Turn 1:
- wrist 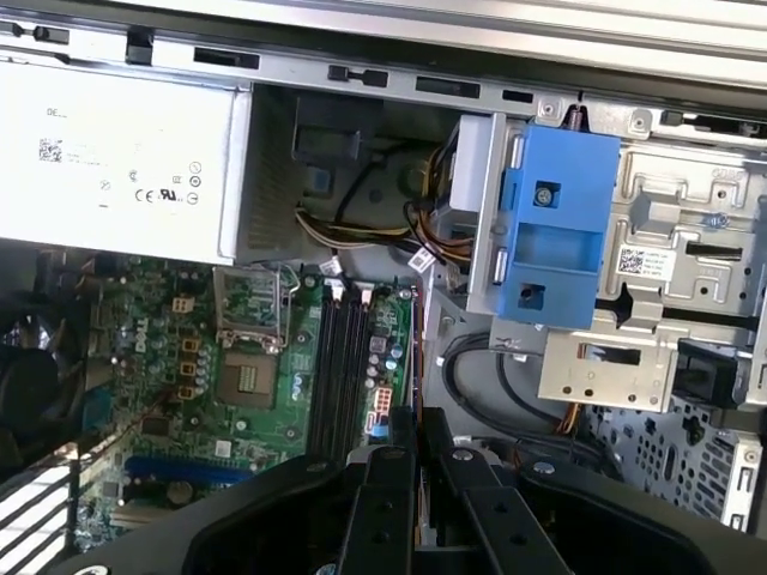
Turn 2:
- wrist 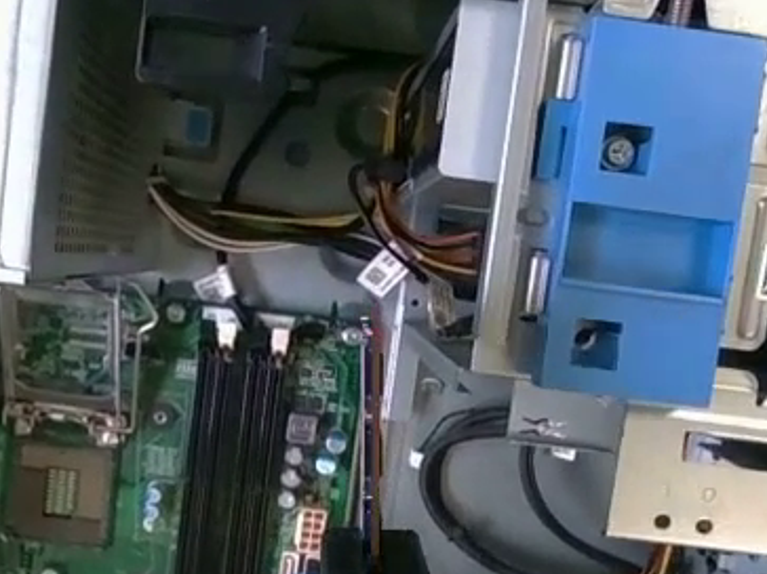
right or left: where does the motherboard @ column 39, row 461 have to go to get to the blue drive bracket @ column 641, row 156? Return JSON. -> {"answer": "right"}
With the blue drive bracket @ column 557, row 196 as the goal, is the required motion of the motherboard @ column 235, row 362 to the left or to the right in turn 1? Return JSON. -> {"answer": "right"}
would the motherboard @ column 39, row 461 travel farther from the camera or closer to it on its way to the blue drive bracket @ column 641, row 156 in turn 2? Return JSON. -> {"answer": "closer"}
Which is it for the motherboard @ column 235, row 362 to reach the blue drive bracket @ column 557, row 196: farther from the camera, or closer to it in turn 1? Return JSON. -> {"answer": "closer"}
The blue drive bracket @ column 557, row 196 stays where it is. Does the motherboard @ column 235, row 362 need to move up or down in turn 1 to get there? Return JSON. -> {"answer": "up"}
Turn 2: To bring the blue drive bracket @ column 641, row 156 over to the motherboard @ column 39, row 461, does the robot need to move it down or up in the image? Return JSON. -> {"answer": "down"}
